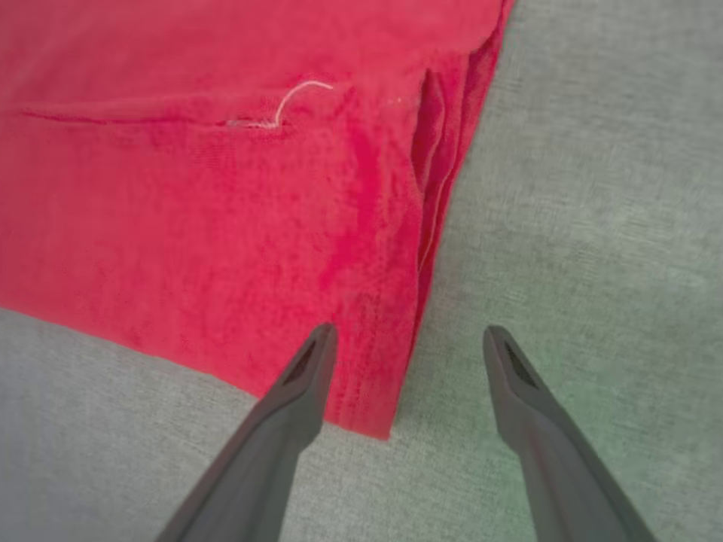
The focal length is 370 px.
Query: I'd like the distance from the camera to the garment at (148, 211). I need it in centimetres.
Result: Approx. 15.6 cm
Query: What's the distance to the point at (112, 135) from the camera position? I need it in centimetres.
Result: Approx. 16.2 cm
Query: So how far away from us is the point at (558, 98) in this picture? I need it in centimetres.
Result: Approx. 12.1 cm
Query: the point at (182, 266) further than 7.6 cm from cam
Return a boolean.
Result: True
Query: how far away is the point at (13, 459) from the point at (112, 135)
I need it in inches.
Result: Approx. 6.4 in
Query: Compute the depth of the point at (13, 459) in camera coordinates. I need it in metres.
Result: Approx. 0.188 m
